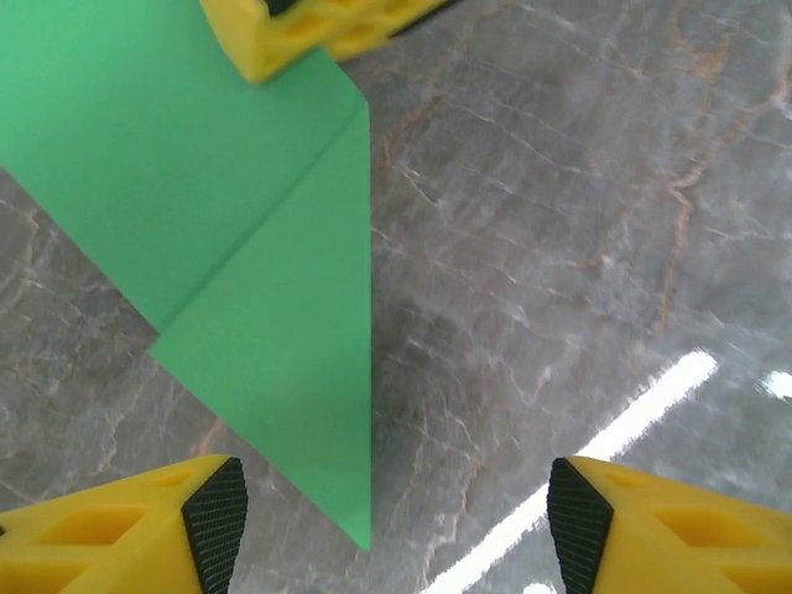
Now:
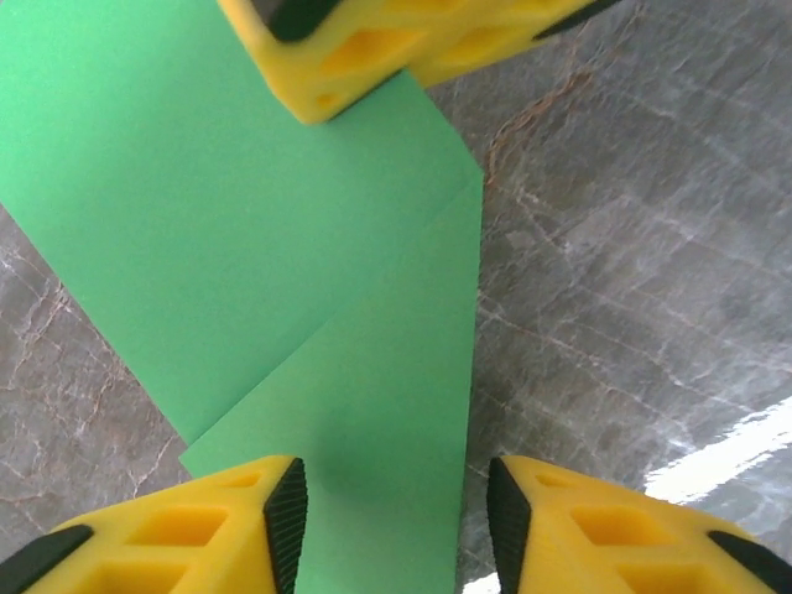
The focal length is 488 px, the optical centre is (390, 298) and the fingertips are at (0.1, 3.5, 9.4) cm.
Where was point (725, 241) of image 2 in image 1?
[529, 193]
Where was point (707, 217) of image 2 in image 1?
[517, 179]
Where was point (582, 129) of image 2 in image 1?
[441, 129]
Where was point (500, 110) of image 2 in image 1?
[389, 118]
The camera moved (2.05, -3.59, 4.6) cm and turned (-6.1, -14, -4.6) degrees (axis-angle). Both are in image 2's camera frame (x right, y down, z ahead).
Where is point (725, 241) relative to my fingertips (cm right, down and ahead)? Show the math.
Same point in image 1: (529, 193)
Lens distortion: small
Without the rotation = (529, 193) rotated by (6.1, 14, 4.6) degrees = (689, 140)
Shift in y = 140 - 241 = -101 px
Pixels from centre = 140 - 298 = -158 px
Depth = (focal length * move down - pixels from centre * move ahead) / shift = (488 * (-3.59) - (-158) * 4.6) / (-101) = (-1751.92 - (-726.8)) / (-101) = -1025.12 / (-101) = 10.1 cm
Right of the camera = (x - centre x) * depth / focal length = (725 - 390) * 10.1 / 488 = 6.9 cm
Down from the camera = (y - centre y) * depth / focal length = (241 - 298) * 10.1 / 488 = -1.2 cm
Offset = (right, down, depth) - fingertips = (6.9, -1.2, 10.1) - (0.1, 3.5, 9.4) = (6.8, -4.7, 0.7) cm
If I closed now, would that point be between the fingertips? no
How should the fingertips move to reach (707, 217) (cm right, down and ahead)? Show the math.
Same point in image 1: (517, 179)
Lens distortion: small
Without the rotation = (517, 179) rotated by (6.1, 14, 4.6) degrees = (676, 123)
Shift in y = 123 - 217 = -94 px
Pixels from centre = 123 - 298 = -175 px
Depth = (focal length * move down - pixels from centre * move ahead) / shift = (488 * (-3.59) - (-175) * 4.6) / (-94) = (-1751.92 - (-805)) / (-94) = -946.92 / (-94) = 10.1 cm
Right of the camera = (x - centre x) * depth / focal length = (707 - 390) * 10.1 / 488 = 6.6 cm
Down from the camera = (y - centre y) * depth / focal length = (217 - 298) * 10.1 / 488 = -1.7 cm
Offset = (right, down, depth) - fingertips = (6.6, -1.7, 10.1) - (0.1, 3.5, 9.4) = (6.5, -5.2, 0.7) cm
If I closed now, would that point be between the fingertips? no
